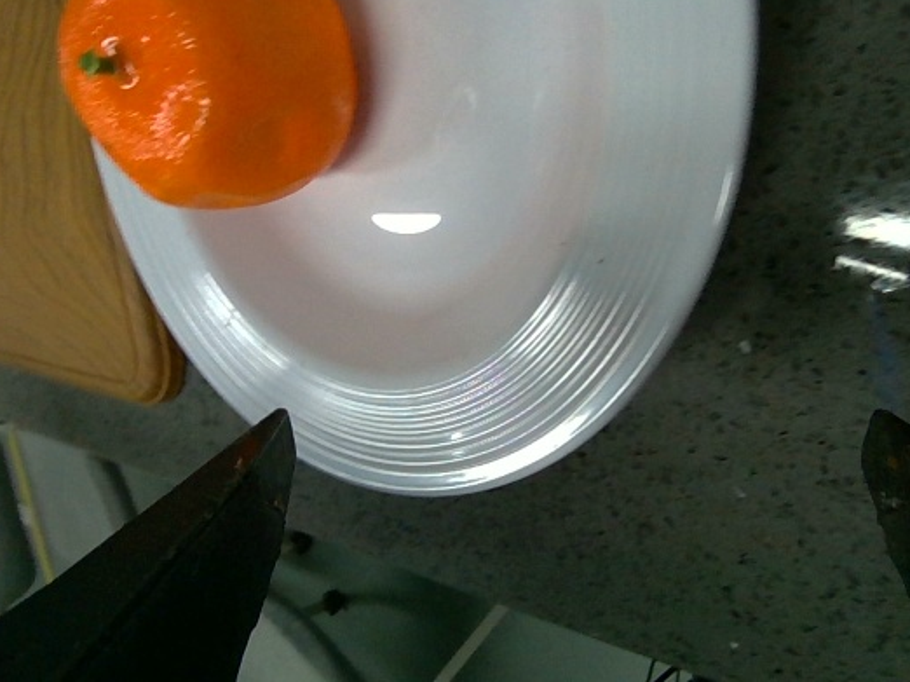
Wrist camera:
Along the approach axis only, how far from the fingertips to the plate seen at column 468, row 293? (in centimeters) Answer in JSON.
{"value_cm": 8.2}

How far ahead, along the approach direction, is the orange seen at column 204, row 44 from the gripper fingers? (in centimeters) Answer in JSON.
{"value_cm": 8.3}

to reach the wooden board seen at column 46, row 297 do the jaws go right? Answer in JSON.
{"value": false}

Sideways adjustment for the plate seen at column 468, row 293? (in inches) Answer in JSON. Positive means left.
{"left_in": 0.7}

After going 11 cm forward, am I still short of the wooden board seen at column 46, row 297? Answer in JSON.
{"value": true}

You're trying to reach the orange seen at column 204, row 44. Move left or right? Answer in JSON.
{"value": "left"}

